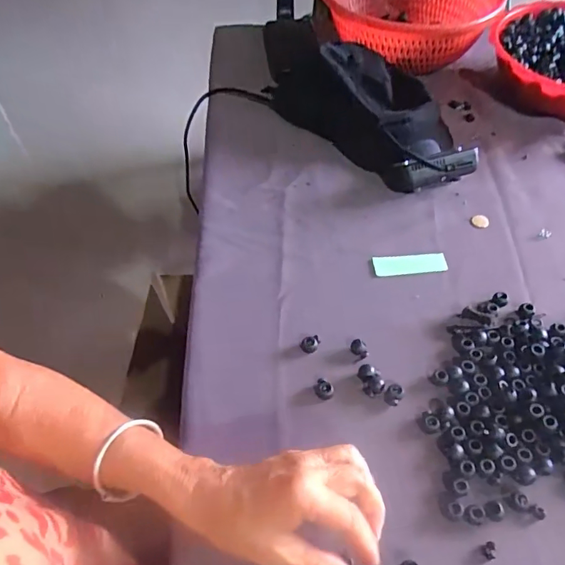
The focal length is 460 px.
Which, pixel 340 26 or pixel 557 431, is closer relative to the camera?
pixel 557 431

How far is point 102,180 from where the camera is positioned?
155.8cm

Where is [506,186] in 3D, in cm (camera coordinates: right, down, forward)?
(27.4, -11.6, 56.2)

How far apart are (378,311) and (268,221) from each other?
6.73 inches

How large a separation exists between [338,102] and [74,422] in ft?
1.603

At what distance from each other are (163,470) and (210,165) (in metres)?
0.415

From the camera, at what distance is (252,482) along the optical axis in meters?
0.291

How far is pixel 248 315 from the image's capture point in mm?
465

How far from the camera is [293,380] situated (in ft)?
1.373

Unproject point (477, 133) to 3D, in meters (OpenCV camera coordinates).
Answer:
(0.265, -0.198, 0.635)

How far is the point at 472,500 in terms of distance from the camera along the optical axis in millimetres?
332

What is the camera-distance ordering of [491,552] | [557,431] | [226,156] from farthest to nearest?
[226,156] → [557,431] → [491,552]

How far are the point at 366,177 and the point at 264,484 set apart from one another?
41.7cm

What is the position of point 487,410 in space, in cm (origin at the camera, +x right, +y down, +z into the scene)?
(17.7, 11.0, 37.6)

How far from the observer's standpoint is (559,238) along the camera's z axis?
508 mm

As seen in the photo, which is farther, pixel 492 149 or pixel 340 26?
pixel 340 26

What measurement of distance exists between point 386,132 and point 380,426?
0.347 m

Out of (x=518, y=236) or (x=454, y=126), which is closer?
(x=518, y=236)

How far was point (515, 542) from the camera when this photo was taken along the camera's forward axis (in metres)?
0.315

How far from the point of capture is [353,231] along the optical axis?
53.6cm

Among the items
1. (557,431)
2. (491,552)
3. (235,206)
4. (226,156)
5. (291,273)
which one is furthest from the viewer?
(226,156)

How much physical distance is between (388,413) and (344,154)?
0.359 meters

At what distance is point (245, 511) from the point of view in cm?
28.1
